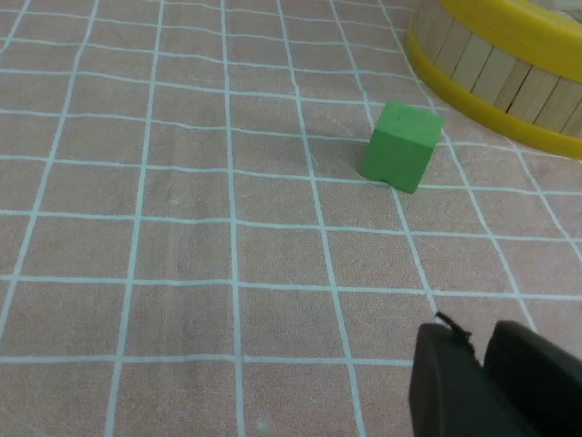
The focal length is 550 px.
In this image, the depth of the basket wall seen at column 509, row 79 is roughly 374 millimeters.
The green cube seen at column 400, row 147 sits 314 millimeters from the camera.
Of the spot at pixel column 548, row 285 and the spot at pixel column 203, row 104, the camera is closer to the spot at pixel column 548, row 285.
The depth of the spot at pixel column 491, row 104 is 389 millimeters.
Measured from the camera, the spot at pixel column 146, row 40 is 393 millimeters away.
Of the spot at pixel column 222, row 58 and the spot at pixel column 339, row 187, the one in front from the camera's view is the spot at pixel column 339, row 187.
